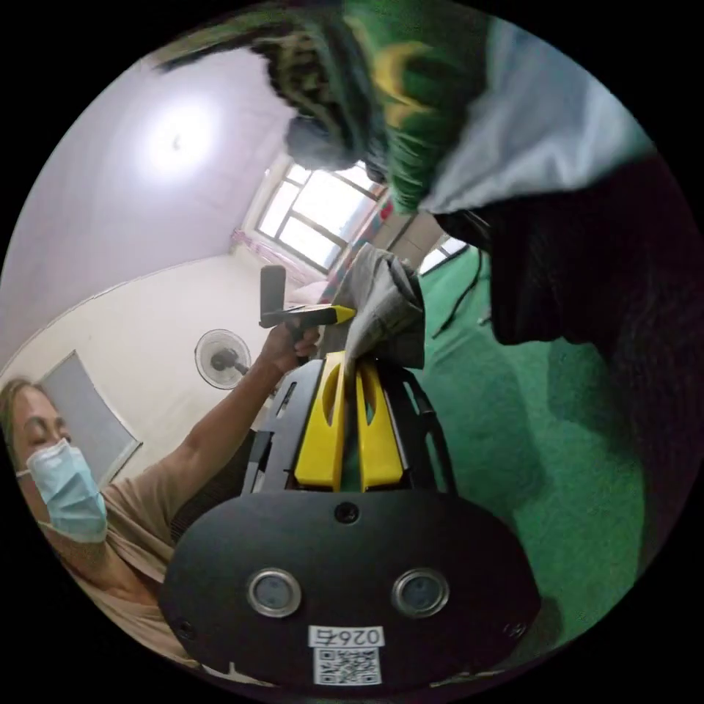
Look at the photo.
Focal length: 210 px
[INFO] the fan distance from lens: 146 cm
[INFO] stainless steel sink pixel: Not in the image
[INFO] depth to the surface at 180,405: 141 cm
